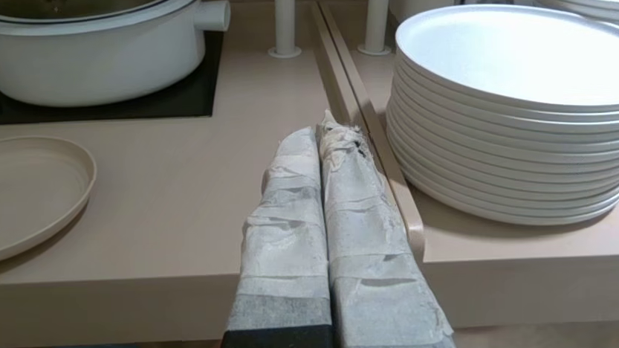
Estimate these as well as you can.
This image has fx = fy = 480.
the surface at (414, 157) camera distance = 45.8 centimetres.
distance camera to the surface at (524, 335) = 64.0 centimetres.
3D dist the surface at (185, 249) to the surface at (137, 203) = 8.5 centimetres.
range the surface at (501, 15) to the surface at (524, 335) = 40.4 centimetres.
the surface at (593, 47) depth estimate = 46.3 centimetres.
